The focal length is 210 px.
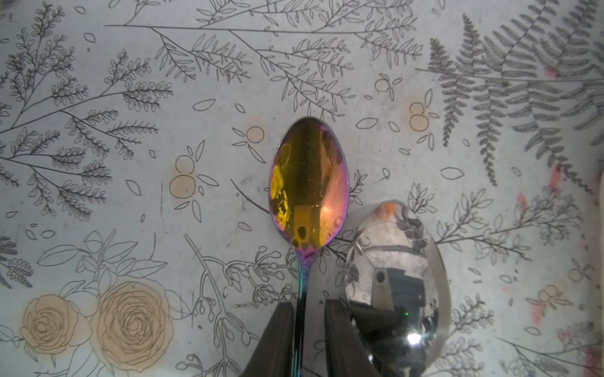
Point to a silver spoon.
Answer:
(395,271)

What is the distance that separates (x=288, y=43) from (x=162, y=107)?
0.07 metres

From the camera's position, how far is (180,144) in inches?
4.07

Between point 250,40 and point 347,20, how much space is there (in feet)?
0.16

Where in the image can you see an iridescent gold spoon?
(308,183)

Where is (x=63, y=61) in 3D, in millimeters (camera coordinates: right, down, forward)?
(-122, -60, 107)

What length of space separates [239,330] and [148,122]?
10.3cm

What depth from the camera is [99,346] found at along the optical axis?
3.93 inches

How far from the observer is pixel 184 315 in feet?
0.33

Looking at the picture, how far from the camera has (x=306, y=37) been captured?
0.341 feet

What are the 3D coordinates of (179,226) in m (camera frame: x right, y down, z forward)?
(-0.060, 0.017, 0.101)

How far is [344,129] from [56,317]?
0.527 ft

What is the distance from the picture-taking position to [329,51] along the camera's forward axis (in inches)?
4.07

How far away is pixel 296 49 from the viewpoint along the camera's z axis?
0.10 m

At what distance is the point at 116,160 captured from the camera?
104mm

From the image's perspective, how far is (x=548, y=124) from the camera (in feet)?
0.32

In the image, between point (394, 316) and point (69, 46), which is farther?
point (69, 46)
